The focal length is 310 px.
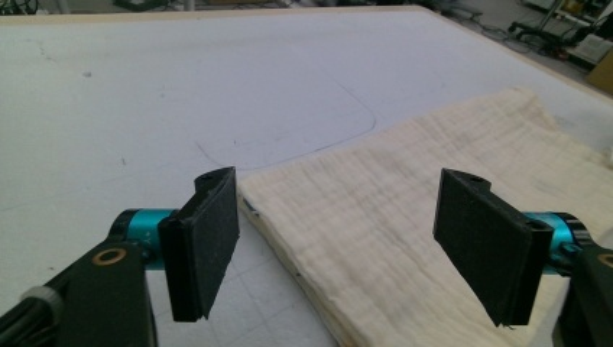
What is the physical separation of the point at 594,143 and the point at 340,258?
31.1 cm

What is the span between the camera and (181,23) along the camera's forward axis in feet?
1.053

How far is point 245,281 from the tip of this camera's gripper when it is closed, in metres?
0.063

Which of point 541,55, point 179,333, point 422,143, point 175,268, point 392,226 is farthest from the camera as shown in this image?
point 541,55

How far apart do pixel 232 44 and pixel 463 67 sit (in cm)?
27.7

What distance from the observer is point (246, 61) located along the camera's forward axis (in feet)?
0.952

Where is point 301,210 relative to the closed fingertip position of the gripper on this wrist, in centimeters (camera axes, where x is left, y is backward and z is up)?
(1.3, -6.2, -1.3)

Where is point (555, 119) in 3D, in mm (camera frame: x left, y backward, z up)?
(-262, -328, 57)

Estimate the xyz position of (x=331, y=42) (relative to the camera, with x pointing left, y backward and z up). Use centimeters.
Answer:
(-2.9, -35.9, 15.0)

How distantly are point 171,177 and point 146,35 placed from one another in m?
0.188

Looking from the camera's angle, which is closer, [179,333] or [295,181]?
[179,333]

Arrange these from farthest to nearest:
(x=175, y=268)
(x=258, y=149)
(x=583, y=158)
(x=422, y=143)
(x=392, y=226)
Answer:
1. (x=583, y=158)
2. (x=422, y=143)
3. (x=258, y=149)
4. (x=392, y=226)
5. (x=175, y=268)

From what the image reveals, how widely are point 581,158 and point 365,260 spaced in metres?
0.252

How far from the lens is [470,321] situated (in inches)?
5.85

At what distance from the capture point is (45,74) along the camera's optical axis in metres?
0.222

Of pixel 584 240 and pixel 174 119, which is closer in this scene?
pixel 584 240

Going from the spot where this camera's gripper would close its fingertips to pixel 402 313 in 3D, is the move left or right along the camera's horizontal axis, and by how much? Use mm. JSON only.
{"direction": "right", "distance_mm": 35}

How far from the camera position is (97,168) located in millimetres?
172

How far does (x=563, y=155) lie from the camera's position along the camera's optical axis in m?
0.274

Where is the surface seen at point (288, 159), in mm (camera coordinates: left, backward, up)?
(12, -206, 9)

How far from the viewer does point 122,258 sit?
0.205 ft

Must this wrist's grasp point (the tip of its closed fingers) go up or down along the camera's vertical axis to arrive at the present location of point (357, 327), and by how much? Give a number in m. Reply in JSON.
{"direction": "down", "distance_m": 0.060}

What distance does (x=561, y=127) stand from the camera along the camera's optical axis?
31.5cm

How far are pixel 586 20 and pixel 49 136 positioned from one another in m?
4.360

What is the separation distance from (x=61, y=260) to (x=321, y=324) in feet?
0.378

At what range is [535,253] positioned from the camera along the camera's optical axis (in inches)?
2.63
